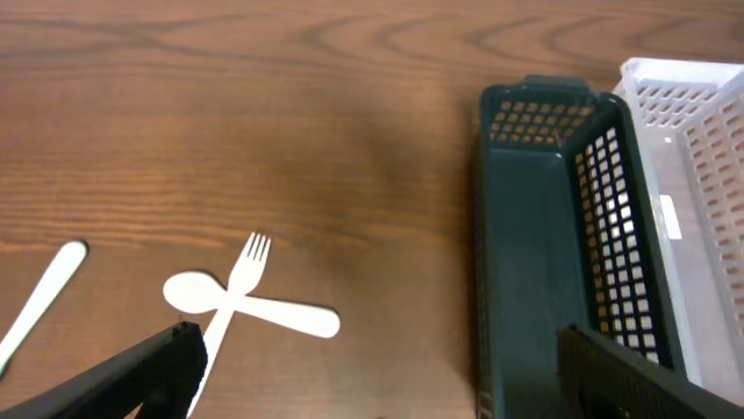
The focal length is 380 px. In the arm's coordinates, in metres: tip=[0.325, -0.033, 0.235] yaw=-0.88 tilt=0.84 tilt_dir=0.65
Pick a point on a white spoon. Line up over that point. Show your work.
White spoon: pixel (194, 295)
Spot straight below the gripper: (359, 357)
Error right in the picture ≈ -0.147 m
Error up in the picture ≈ 0.050 m
Picture right, in the arm's axes = (cos(yaw), sin(yaw)) = (cos(-0.88), sin(-0.88)) = (0.637, -0.771)
Picture up, in the arm's axes = (-sin(yaw), cos(yaw)) = (0.771, 0.637)
Move = error right × picture right + error up × picture up = -0.147 × (0.637, -0.771) + 0.050 × (0.771, 0.637) = (-0.055, 0.145) m
Goal = tip + move = (0.325, -0.033) + (-0.055, 0.145) = (0.270, 0.112) m
Length of the move = √((-0.055)² + 0.145²) = 0.155 m
Lined up before the move (within 0.02 m)? 0.155 ≥ 0.02, so no
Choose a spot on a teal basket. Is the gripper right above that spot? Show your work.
Teal basket: pixel (570, 268)
Spot straight below the gripper: (359, 357)
Error right in the picture ≈ 0.197 m
Error up in the picture ≈ 0.080 m
Picture right, in the arm's axes = (cos(yaw), sin(yaw)) = (cos(-0.88), sin(-0.88)) = (0.637, -0.771)
Picture up, in the arm's axes = (-sin(yaw), cos(yaw)) = (0.771, 0.637)
Move = error right × picture right + error up × picture up = 0.197 × (0.637, -0.771) + 0.080 × (0.771, 0.637) = (0.187, -0.101) m
Goal = tip + move = (0.325, -0.033) + (0.187, -0.101) = (0.512, -0.134) m
Length of the move = √(0.187² + (-0.101)²) = 0.213 m
Lined up (within 0.02 m)? 0.213 ≥ 0.02, so no
